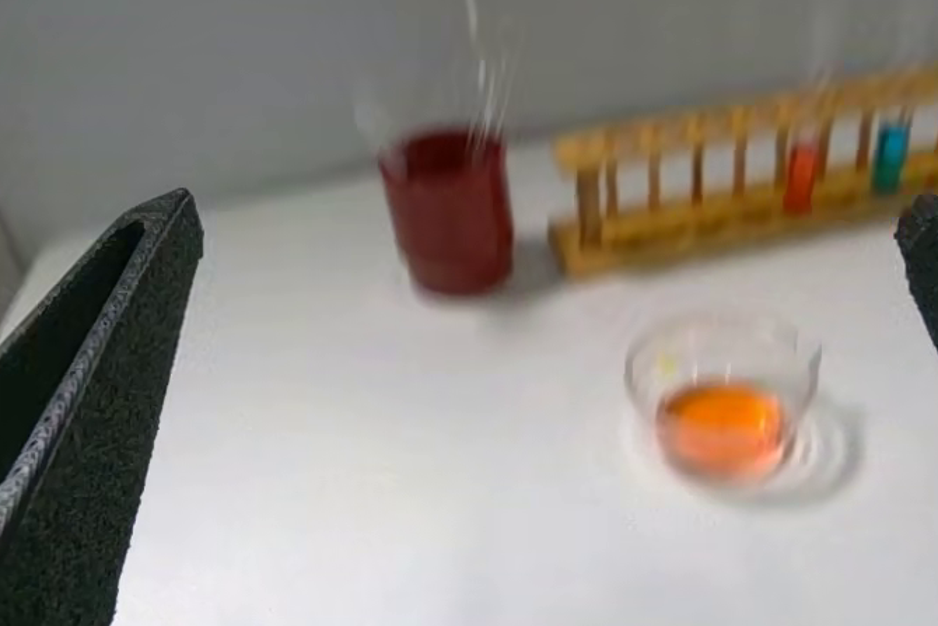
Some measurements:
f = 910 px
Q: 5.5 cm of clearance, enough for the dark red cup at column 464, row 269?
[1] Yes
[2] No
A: [2]
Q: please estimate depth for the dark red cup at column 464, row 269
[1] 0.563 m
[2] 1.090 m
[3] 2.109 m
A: [1]
